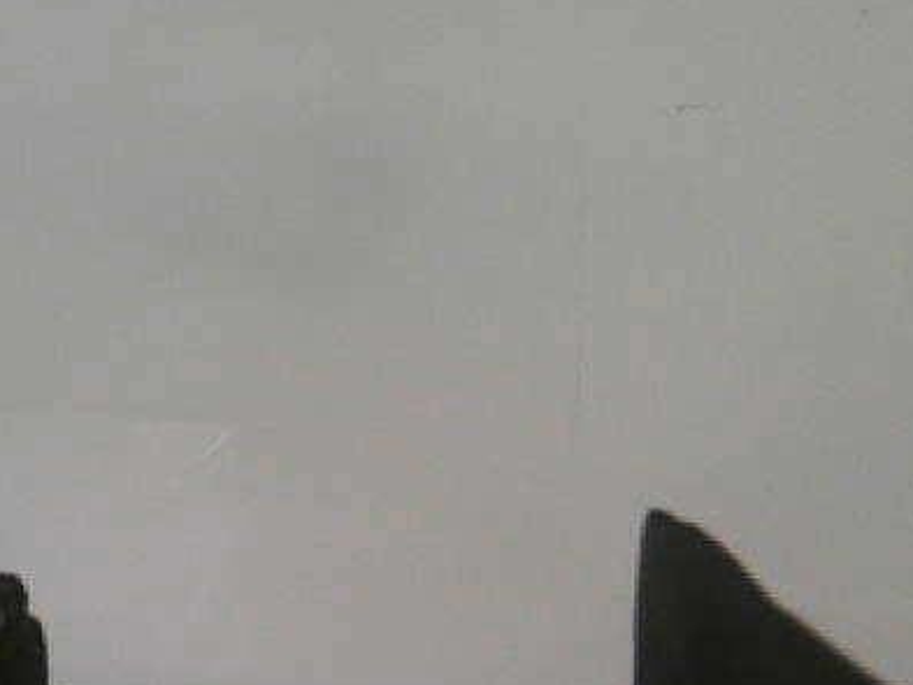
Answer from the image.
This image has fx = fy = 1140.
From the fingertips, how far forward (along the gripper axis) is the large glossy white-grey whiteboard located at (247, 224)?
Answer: 25.5 cm.
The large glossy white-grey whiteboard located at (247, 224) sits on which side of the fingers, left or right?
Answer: Left.
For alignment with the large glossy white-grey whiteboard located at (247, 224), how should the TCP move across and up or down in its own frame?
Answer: 3.0 cm left, 2.3 cm down.
